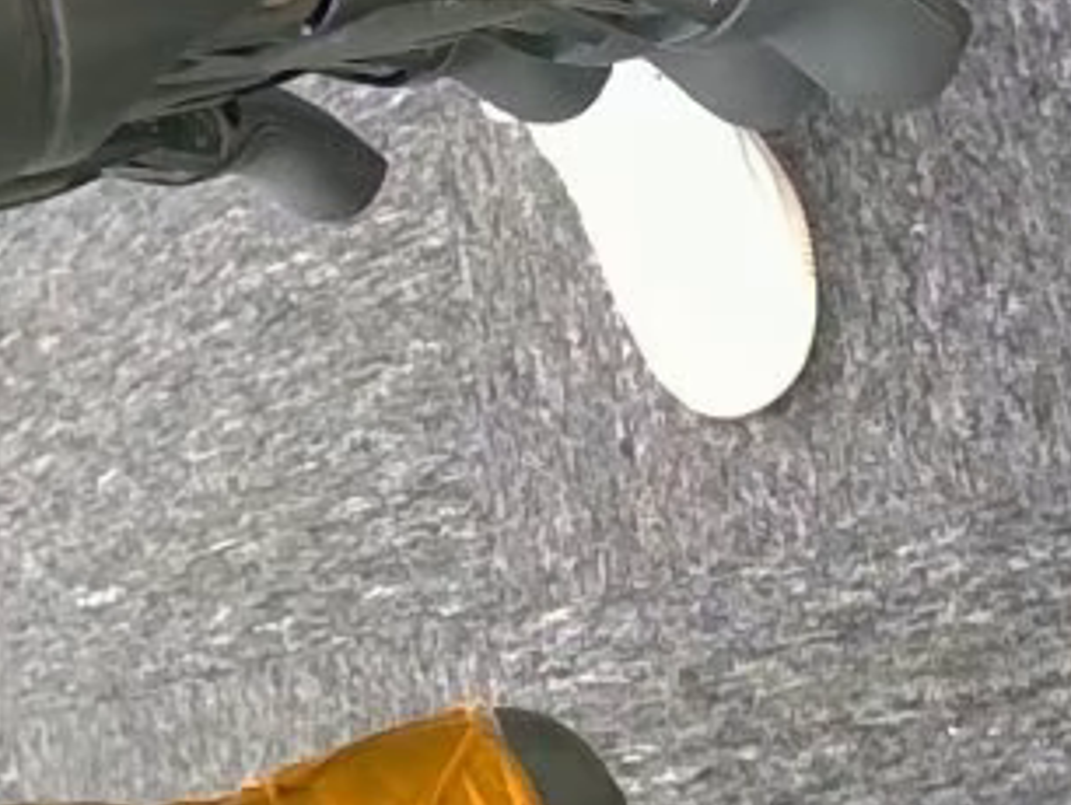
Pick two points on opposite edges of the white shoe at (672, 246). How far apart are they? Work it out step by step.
True size ≈ 9.6 cm
Edge pixels: (606, 280), (791, 187)
Size in the image = sqrt((791 - 606)^2 + (280 - 187)^2) = 207 px
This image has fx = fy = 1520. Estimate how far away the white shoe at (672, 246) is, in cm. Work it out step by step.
Depth = focal length * true size / size in the image = 1520 * 9.6 / 207 = 70.5 cm
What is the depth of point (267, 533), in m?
0.898
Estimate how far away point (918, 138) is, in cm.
62.7
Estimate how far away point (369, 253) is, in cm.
84.7
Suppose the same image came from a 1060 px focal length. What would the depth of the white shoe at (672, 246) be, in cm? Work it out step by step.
Depth = focal length * true size / size in the image = 1060 * 9.6 / 207 = 49.2 cm
